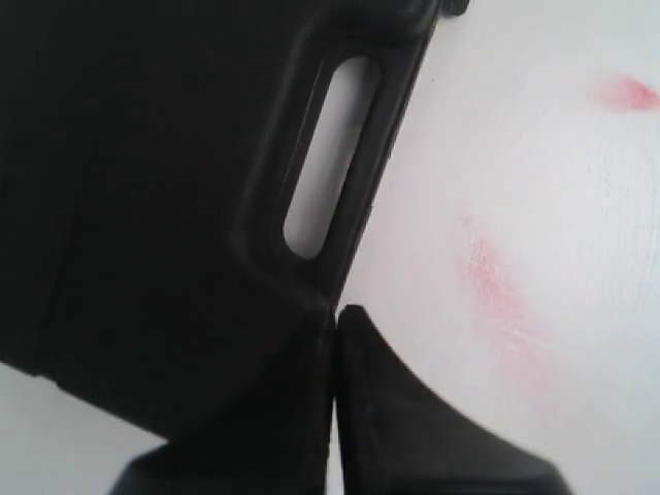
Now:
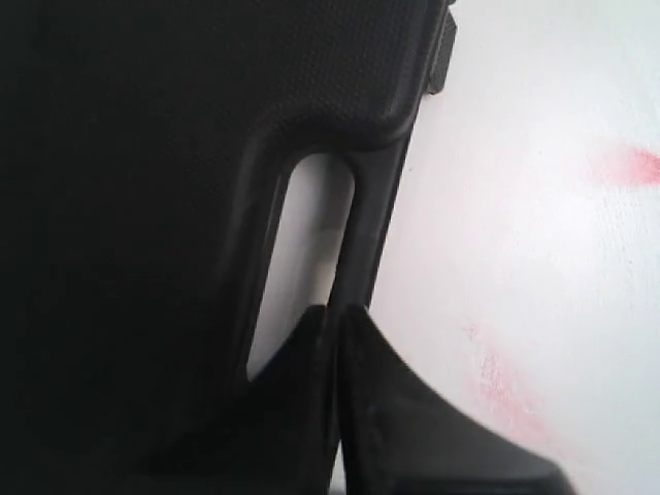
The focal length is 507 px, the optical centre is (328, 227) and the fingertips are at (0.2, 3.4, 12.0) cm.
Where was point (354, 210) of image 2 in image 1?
[374, 104]
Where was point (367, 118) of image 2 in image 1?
[393, 13]
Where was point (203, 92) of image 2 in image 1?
out of view
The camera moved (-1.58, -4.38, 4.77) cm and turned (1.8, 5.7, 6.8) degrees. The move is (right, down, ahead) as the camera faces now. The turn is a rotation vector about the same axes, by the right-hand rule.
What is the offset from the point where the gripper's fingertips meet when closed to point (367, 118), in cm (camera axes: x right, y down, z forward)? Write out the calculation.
Same point in image 1: (393, 13)
Lens distortion: small
With the camera's turn undone = (393, 13) rotated by (-1.8, -5.7, -6.8) degrees = (318, 29)
Disparity in y = 29 - 118 = -89 px
Pixels from centre = 29 - 227 = -198 px
Depth = (focal length * move down - pixels from centre * move ahead) / disparity = (507 * (-4.38) - (-198) * 4.77) / (-89) = (-2220.66 - (-944.46)) / (-89) = -1276.2 / (-89) = 14.3 cm
Right of the camera = (x - centre x) * depth / focal length = (367 - 328) * 14.3 / 507 = 1.1 cm
Down from the camera = (y - centre y) * depth / focal length = (118 - 227) * 14.3 / 507 = -3.1 cm
From the fingertips = (right, down, depth) - fingertips = (1.1, -3.1, 14.3) - (0.2, 3.4, 12.0) = (0.9, -6.5, 2.3) cm
Between the fingers? no
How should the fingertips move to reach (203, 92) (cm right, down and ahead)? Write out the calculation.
Same point in image 1: out of view, so can't triangulate
Depth ≈ 15.1 cm
Right of the camera = (x - centre x) * depth / focal length = (203 - 328) * 15.1 / 507 = -3.7 cm
Down from the camera = (y - centre y) * depth / focal length = (92 - 227) * 15.1 / 507 = -4.0 cm
From the fingertips = (right, down, depth) - fingertips = (-3.7, -4.0, 15.1) - (0.2, 3.4, 12.0) = (-3.9, -7.4, 3.1) cm
Between the fingers? no
